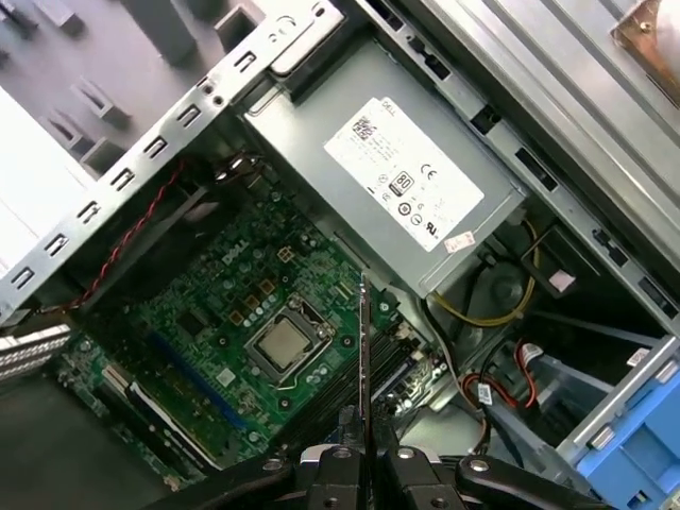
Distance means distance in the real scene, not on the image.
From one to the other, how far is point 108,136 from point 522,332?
39.4cm

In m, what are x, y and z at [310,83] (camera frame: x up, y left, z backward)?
(0.090, 0.014, -0.214)

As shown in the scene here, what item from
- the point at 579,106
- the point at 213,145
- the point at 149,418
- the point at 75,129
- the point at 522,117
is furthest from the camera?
the point at 579,106

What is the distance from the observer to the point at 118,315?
33.2 centimetres

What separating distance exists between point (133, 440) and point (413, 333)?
25.5 cm

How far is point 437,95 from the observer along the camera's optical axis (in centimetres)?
21.5

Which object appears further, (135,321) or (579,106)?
(579,106)

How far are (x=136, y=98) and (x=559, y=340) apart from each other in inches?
15.54

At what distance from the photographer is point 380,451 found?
12.5 cm

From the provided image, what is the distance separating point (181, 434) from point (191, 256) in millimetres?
122

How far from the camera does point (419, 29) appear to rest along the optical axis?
20.7 cm

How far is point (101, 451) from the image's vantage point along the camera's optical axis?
0.330 m

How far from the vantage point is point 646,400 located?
0.217 metres

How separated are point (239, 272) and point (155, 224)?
5.79 inches

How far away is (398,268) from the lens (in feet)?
0.720

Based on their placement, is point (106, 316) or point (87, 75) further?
point (87, 75)

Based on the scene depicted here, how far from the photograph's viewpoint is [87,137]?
350 millimetres

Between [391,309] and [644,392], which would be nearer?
[644,392]

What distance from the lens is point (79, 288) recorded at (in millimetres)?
215

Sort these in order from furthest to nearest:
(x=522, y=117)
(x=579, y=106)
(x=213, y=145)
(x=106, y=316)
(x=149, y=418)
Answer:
1. (x=579, y=106)
2. (x=106, y=316)
3. (x=149, y=418)
4. (x=213, y=145)
5. (x=522, y=117)

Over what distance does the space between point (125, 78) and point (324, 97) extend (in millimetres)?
240

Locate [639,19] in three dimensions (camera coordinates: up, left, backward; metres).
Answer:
(0.215, -0.268, -0.371)

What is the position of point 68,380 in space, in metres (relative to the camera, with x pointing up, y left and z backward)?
(-0.102, 0.228, -0.353)
